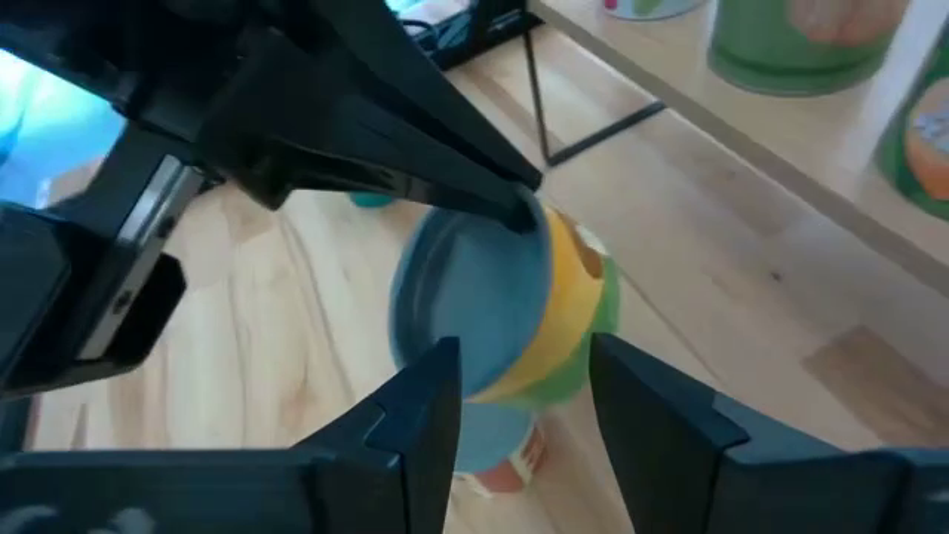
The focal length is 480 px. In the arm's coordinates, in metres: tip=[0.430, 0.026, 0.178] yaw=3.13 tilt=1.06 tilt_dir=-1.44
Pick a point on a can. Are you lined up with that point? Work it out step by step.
Can: at (497, 304)
Spot straight below the gripper: (536, 387)
Error right in the image ≈ -0.009 m
Error up in the image ≈ 0.027 m
Image right, in the arm's axes = (cos(yaw), sin(yaw)) = (cos(3.13), sin(3.13)) = (-1.000, 0.012)
Image up, in the arm's axes = (-sin(yaw), cos(yaw)) = (-0.012, -1.000)
Move = error right × image right + error up × image up = -0.009 × (-1.000, 0.012) + 0.027 × (-0.012, -1.000) = (0.009, -0.027) m
New position = tip + move = (0.430, 0.026) + (0.009, -0.027) = (0.439, -0.001) m
Distance to move = √(0.009² + (-0.027)²) = 0.028 m
Lined up (within 0.02 m)? 0.028 ≥ 0.02, so no
